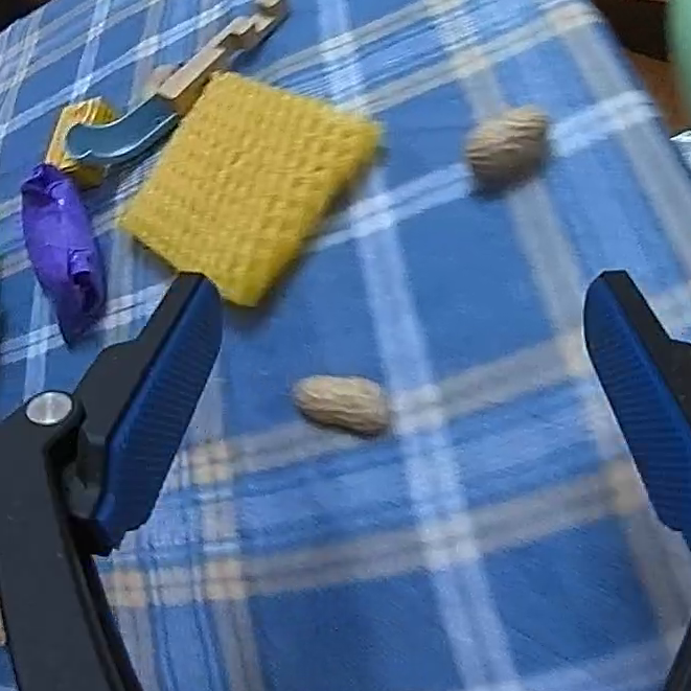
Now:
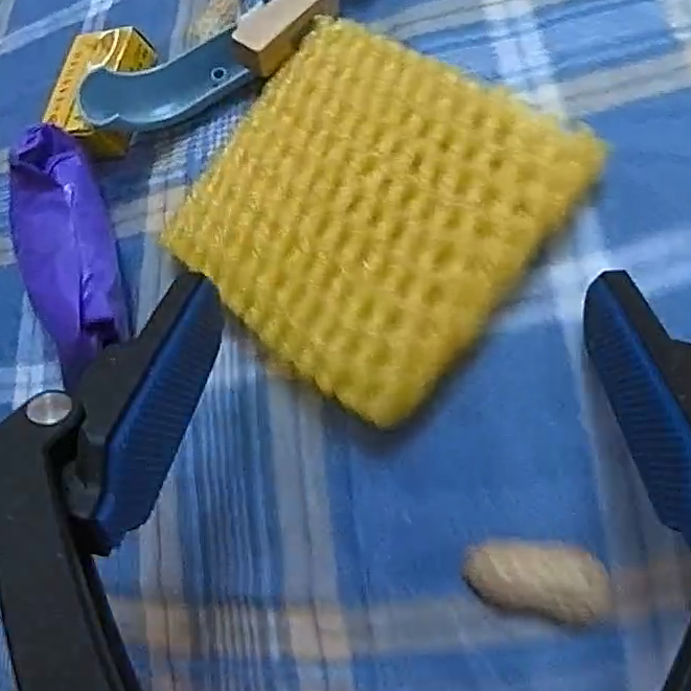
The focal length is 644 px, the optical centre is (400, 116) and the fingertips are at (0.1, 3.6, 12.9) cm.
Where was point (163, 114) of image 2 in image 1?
[123, 150]
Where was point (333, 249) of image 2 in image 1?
[214, 206]
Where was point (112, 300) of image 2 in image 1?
[90, 262]
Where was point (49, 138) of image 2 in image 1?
[47, 172]
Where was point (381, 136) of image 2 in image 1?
[244, 138]
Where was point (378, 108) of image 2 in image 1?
[243, 121]
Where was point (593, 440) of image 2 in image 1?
[378, 310]
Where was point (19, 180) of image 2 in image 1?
[29, 201]
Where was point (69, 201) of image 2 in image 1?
[62, 208]
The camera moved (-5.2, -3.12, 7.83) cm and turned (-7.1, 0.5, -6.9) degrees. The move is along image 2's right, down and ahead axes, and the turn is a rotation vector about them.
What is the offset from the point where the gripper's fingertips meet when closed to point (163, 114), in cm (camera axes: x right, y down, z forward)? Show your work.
Same point in image 1: (123, 150)
Lens distortion: significant, but it mostly cancels in the depth
Without the rotation = (123, 150) rotated by (7.1, -0.5, 6.9) degrees = (118, 36)
Shift in y = 36 - 114 = -78 px
Pixels from centre = 36 - 116 = -80 px
Depth = (focal length · move down - pixels from centre · move ahead) / shift = (644 · (-3.12) - (-80) · 7.83) / (-78) = (-2009.28 - (-626.4)) / (-78) = -1382.88 / (-78) = 17.7 cm
Right of the camera ≈ -6.8 cm
Down from the camera ≈ 0.0 cm
From the fingertips = (right, down, depth) - fingertips = (-6.8, 0.0, 17.7) - (0.1, 3.6, 12.9) = (-6.9, -3.6, 4.8) cm
Between the fingers? no
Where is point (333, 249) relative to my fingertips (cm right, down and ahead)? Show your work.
Same point in image 1: (214, 206)
Lens distortion: small
Without the rotation = (214, 206) rotated by (7.1, -0.5, 6.9) degrees = (205, 103)
Shift in y = 103 - 249 = -146 px
Pixels from centre = 103 - 116 = -13 px
Depth = (focal length · move down - pixels from centre · move ahead) / shift = (644 · (-3.12) - (-13) · 7.83) / (-146) = (-2009.28 - (-101.79)) / (-146) = -1907.49 / (-146) = 13.1 cm
Right of the camera = (x - centre x) · depth / focal length = (333 - 400) · 13.1 / 644 = -1.4 cm
Down from the camera = (y - centre y) · depth / focal length = (249 - 116) · 13.1 / 644 = 2.7 cm
From the fingertips = (right, down, depth) - fingertips = (-1.4, 2.7, 13.1) - (0.1, 3.6, 12.9) = (-1.5, -0.9, 0.2) cm
Between the fingers? yes
